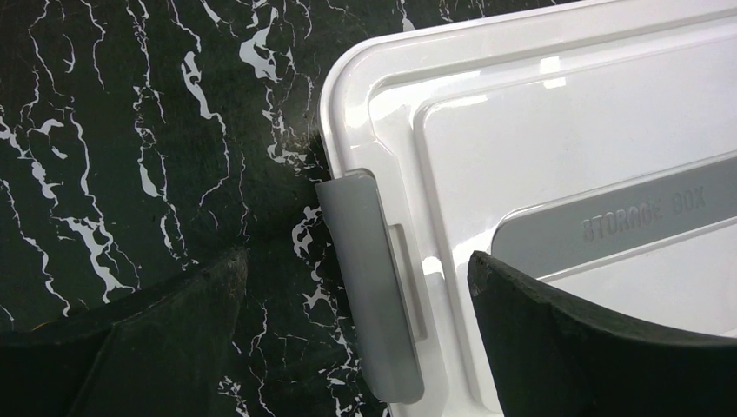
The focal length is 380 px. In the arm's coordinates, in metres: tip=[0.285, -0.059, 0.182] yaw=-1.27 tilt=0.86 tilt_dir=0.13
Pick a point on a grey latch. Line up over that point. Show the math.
Grey latch: pixel (374, 295)
Where the gripper would land: (351, 252)
Error right in the picture ~ 0.010 m
Error up in the picture ~ -0.019 m
Picture right, in the arm's axes = (cos(yaw), sin(yaw)) = (cos(-1.27), sin(-1.27)) = (0.296, -0.955)
Picture up, in the arm's axes = (-sin(yaw), cos(yaw)) = (0.955, 0.296)
Move = error right * picture right + error up * picture up = 0.010 * (0.296, -0.955) + (-0.019) * (0.955, 0.296) = (-0.015, -0.015) m
Target = tip + move = (0.285, -0.059) + (-0.015, -0.015) = (0.270, -0.074) m
Distance to move = sqrt((-0.015)**2 + (-0.015)**2) = 0.021 m
Lined up to begin with (within 0.02 m)? 0.021 >= 0.02, so no
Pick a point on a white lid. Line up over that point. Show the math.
White lid: pixel (556, 130)
Where the gripper would land: (351, 252)
Error right in the picture ~ 0.099 m
Error up in the picture ~ 0.055 m
Picture right, in the arm's axes = (cos(yaw), sin(yaw)) = (cos(-1.27), sin(-1.27)) = (0.296, -0.955)
Picture up, in the arm's axes = (-sin(yaw), cos(yaw)) = (0.955, 0.296)
Move = error right * picture right + error up * picture up = 0.099 * (0.296, -0.955) + 0.055 * (0.955, 0.296) = (0.082, -0.078) m
Target = tip + move = (0.285, -0.059) + (0.082, -0.078) = (0.367, -0.137) m
Distance to move = sqrt(0.082**2 + (-0.078)**2) = 0.113 m
Lined up to begin with (within 0.02 m)? 0.113 >= 0.02, so no
